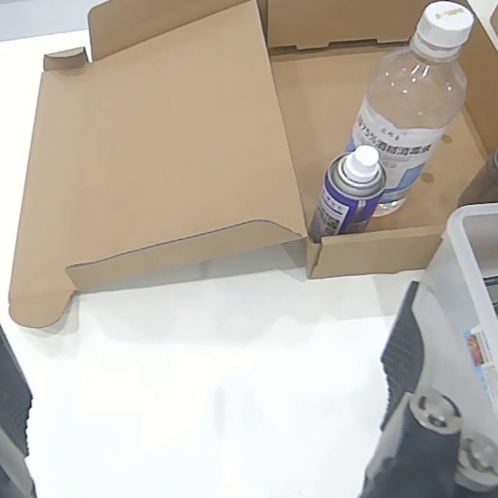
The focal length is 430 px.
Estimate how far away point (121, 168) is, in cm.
42.7
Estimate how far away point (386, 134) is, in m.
0.31
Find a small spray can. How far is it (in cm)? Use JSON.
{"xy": [356, 178], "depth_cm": 30.4}
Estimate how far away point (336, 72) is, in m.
0.49
